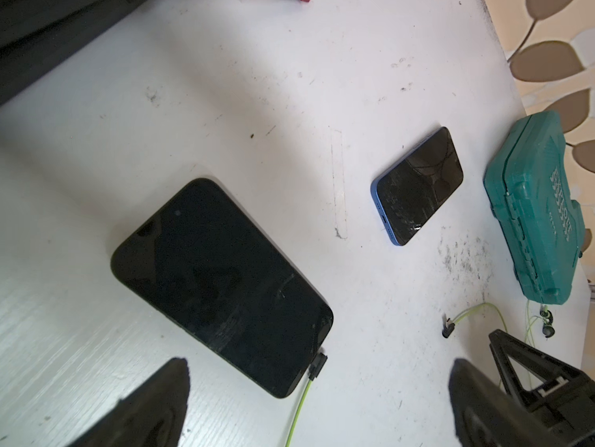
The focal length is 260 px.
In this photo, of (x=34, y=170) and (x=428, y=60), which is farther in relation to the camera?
(x=428, y=60)

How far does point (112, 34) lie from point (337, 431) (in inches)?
11.87

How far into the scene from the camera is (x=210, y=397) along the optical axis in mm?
175

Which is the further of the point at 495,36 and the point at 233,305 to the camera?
the point at 495,36

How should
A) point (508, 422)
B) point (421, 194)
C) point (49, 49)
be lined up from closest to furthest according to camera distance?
1. point (508, 422)
2. point (49, 49)
3. point (421, 194)

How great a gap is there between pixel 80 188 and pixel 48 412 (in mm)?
103

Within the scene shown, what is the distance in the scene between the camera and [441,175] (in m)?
0.293

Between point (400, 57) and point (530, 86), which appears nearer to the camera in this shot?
point (400, 57)

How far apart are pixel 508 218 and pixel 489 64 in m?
0.226

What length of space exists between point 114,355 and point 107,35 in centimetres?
16.2

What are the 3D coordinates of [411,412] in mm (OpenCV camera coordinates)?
(121, 185, 268)

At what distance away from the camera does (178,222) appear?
6.41 inches

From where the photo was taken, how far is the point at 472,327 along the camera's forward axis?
1.093 feet

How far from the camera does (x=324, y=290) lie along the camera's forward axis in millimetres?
219

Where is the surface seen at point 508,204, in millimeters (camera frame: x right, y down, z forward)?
(294, -25, 344)

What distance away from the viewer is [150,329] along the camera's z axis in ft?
0.528

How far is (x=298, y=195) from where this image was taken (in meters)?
0.210

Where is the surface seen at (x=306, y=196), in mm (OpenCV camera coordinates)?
(8, -20, 213)

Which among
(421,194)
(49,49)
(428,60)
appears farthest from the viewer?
(428,60)

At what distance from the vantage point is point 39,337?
13.8cm

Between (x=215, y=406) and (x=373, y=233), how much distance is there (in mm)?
178

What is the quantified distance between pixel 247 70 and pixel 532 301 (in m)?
0.529

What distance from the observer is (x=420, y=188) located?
0.275 m
